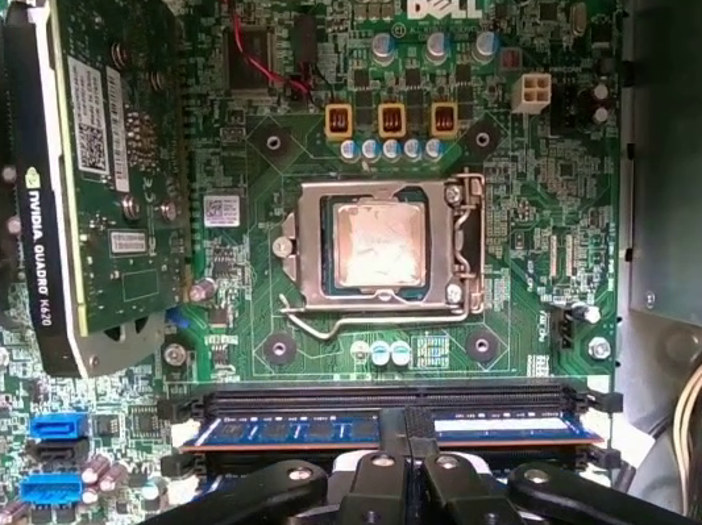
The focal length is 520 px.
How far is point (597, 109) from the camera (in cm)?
17.4
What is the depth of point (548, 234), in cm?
18.9
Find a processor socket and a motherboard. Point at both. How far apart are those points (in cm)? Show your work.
Processor socket: at (372, 248), depth ~ 18.6 cm
Motherboard: at (325, 178), depth ~ 18.6 cm
Gap across the image ~ 3.0 cm
Depth gap = 18.6 - 18.6 = 0.0 cm
Distance = sqrt(gap across the image**2 + depth gap**2) = sqrt(3.0**2 + 0.0**2) = 3.0 cm
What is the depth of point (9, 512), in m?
0.20
